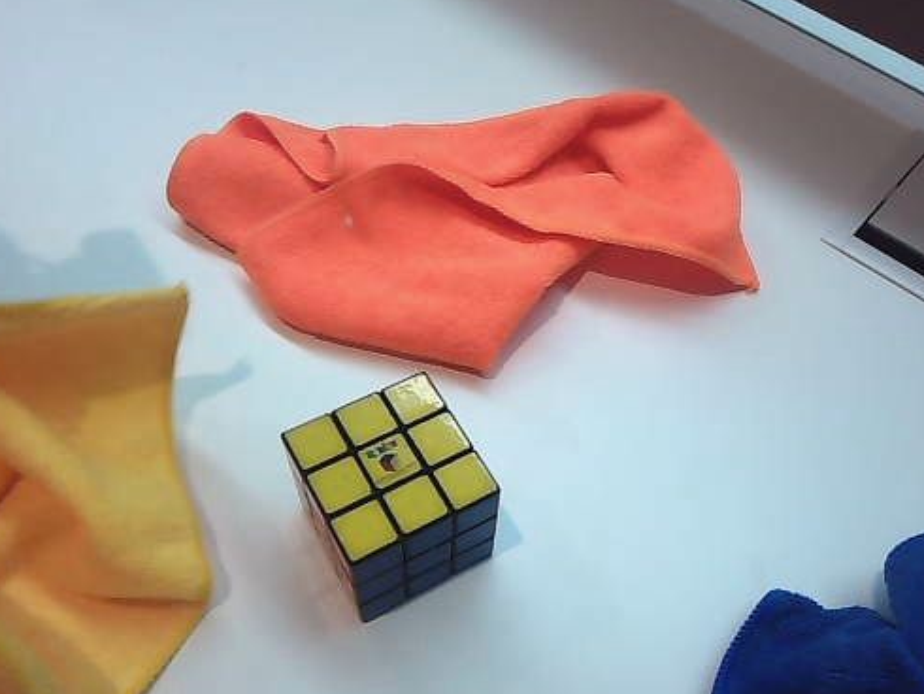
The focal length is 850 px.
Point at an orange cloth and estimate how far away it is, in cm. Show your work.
Position in the image: (408, 238)
Edge pixels: (232, 249), (738, 221)
Size in the image = √((738 - 232)² + (249 - 221)²) = 507 px
Actual size ≈ 23.9 cm
Depth = focal length · actual size / size in the image = 850 · 23.9 / 507 = 40.1 cm
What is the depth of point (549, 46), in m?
0.521
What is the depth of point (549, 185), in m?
0.435
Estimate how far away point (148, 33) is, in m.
0.496
